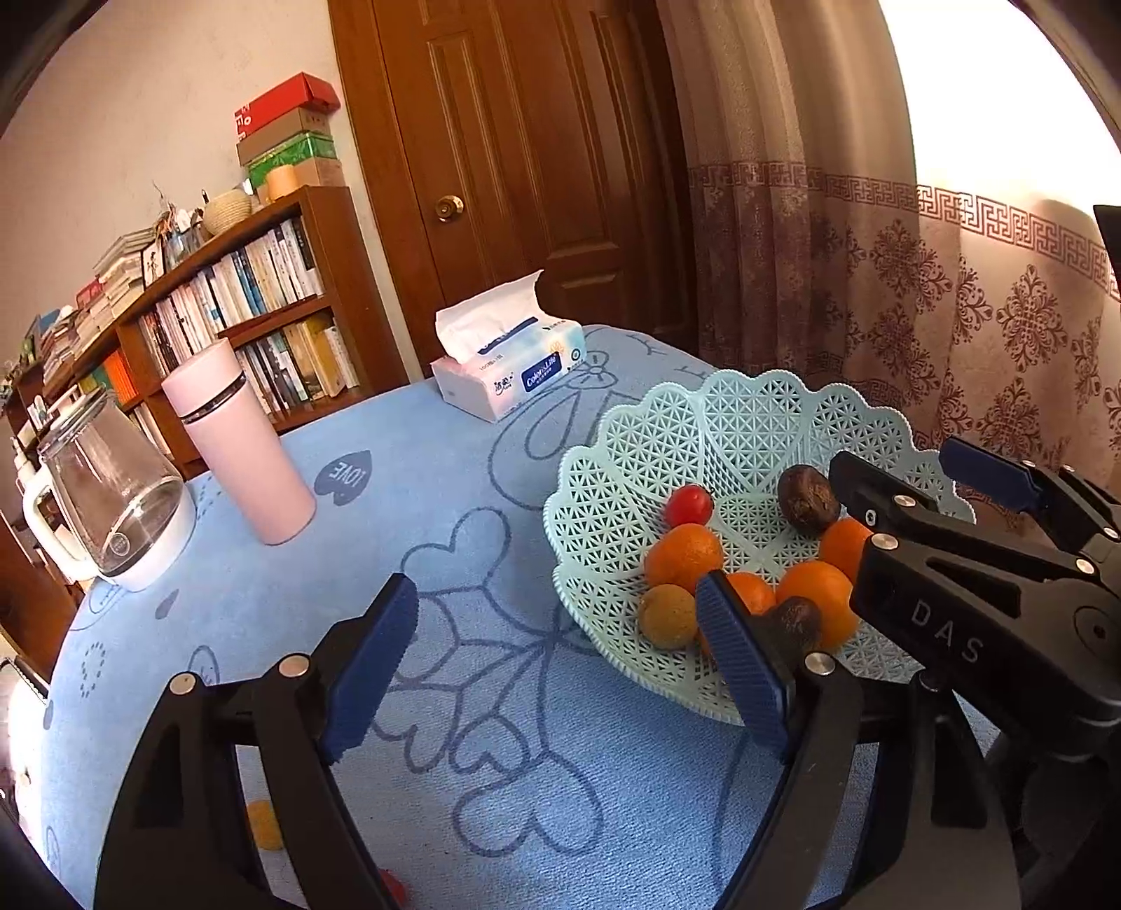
If a card slides sideways across the lens and the small tan fruit near (x=667, y=616) is still visible after the pink tumbler near (x=237, y=454) is hidden, which side did the card come from, right or left?

left

To crop the pink tumbler near (x=237, y=454) out of this picture while leaving the tissue pack near (x=508, y=370) in, which edge, right or left, should the crop come from?

left

If the camera focused exactly on the cherry tomato near (x=689, y=505), would the tissue pack near (x=508, y=370) be blurred because it lies behind the focus or in front of the focus?

behind the focus

When shrinking the frame from the left edge only, which survives the crop longest, the bookshelf near (x=230, y=306) or the small tan fruit near (x=667, y=616)?

the small tan fruit

Of left or right, which half of the picture contains the bookshelf near (x=230, y=306)?

left

Treating the picture as a map oriented with north at the top, which is further south: the small tan fruit near (x=667, y=616) or the bookshelf near (x=230, y=306)?

the small tan fruit

